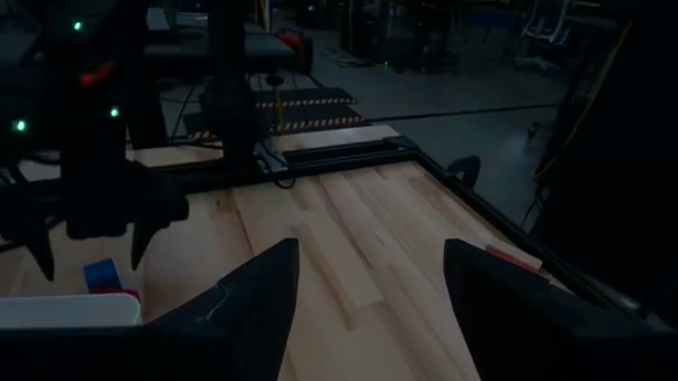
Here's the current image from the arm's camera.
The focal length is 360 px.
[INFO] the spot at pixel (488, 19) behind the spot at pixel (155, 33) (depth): 410.8cm
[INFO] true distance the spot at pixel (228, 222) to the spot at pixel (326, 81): 377.5cm
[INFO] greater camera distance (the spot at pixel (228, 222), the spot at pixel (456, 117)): The spot at pixel (456, 117)
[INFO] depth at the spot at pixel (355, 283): 47.1cm
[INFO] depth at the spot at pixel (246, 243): 51.7cm
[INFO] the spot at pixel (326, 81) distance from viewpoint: 409.9cm
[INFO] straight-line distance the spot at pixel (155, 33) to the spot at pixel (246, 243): 62.0cm
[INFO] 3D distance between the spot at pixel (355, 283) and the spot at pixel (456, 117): 333.8cm
